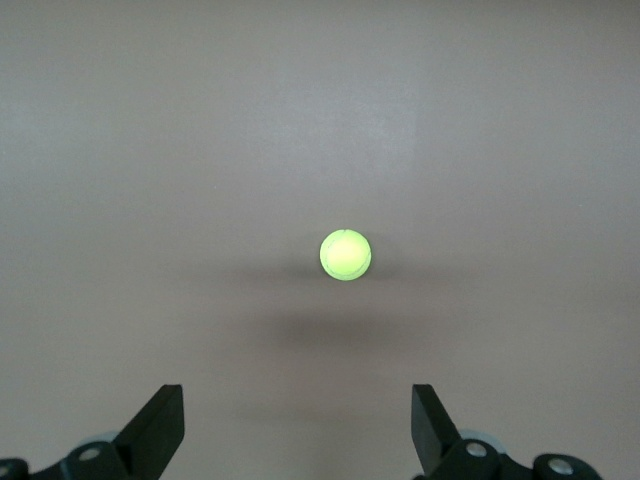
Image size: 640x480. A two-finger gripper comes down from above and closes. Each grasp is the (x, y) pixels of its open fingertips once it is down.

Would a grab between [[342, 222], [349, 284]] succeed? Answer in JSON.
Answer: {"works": true}

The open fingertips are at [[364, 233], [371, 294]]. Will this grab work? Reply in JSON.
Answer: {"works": false, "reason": "slips"}

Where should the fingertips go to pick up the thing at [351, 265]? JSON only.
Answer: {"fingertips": [[313, 253], [377, 254]]}

